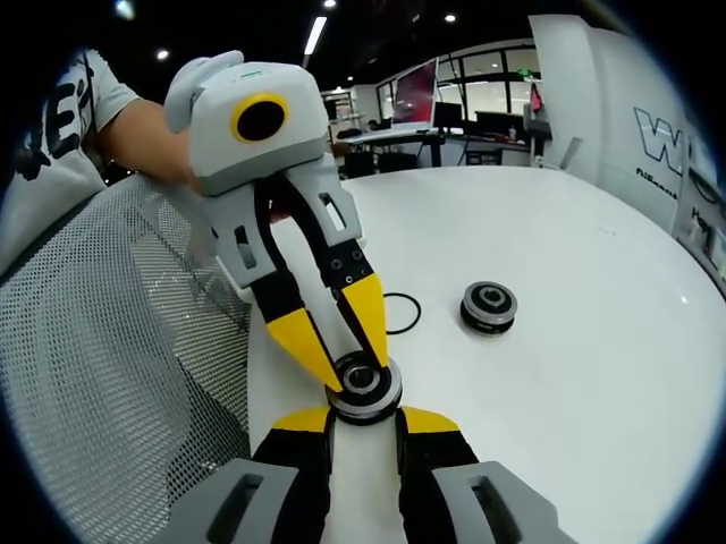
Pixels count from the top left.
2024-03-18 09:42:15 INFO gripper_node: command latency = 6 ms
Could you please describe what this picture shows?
A person's hand-held gripper with yellow tips and another gripper at the bottom edge meet at a round metal and black part on a white table, with a similar part and a black ring nearby and an office in the background.

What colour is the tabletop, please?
White

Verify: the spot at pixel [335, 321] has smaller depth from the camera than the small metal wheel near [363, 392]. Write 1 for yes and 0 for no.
0

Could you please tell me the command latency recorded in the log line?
6 ms

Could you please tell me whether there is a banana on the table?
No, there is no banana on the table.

